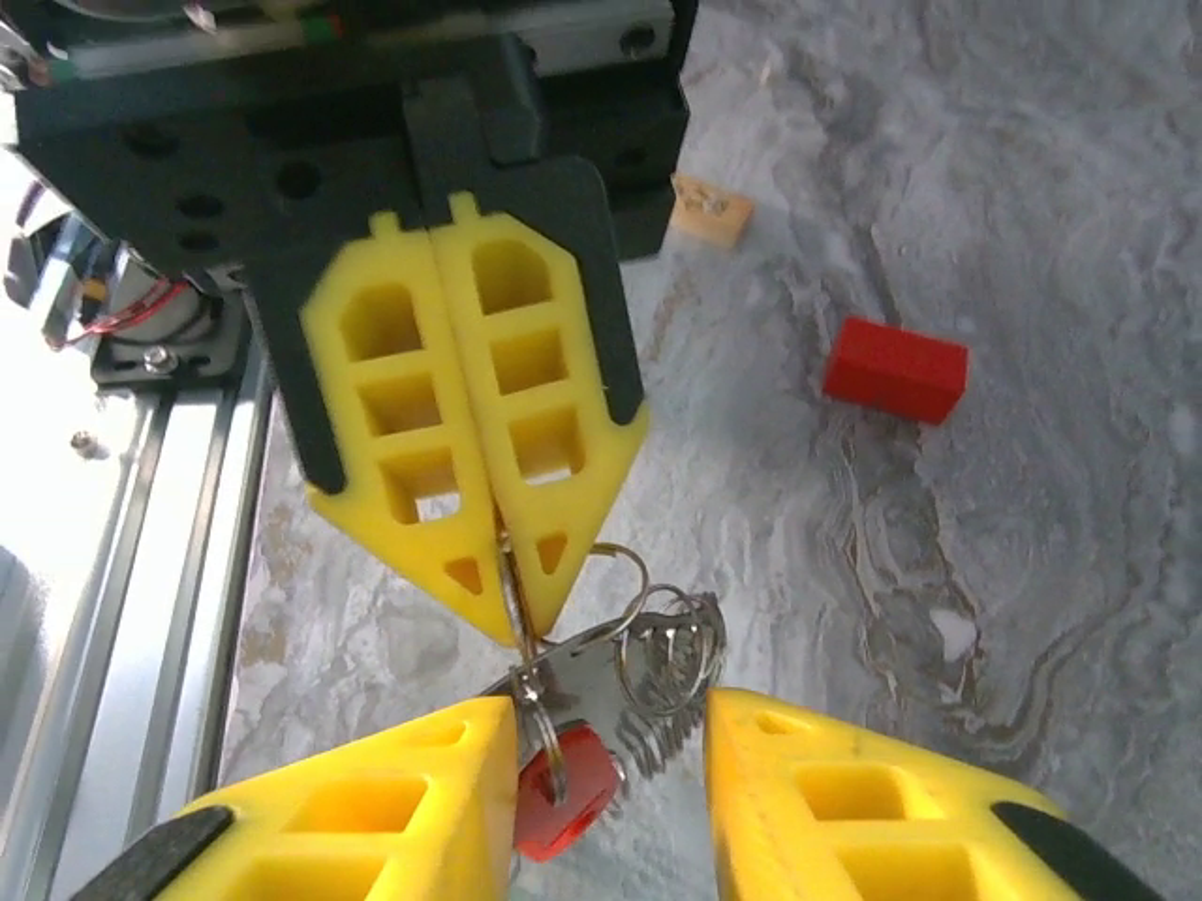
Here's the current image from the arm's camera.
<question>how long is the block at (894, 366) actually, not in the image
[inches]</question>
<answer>around 2.5 inches</answer>
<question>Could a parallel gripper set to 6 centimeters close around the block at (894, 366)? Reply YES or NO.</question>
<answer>YES</answer>
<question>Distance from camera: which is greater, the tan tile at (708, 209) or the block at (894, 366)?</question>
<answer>The tan tile is the farther one.</answer>
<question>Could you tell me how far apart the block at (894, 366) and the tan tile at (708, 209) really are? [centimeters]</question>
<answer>The distance is about 15.0 centimeters.</answer>
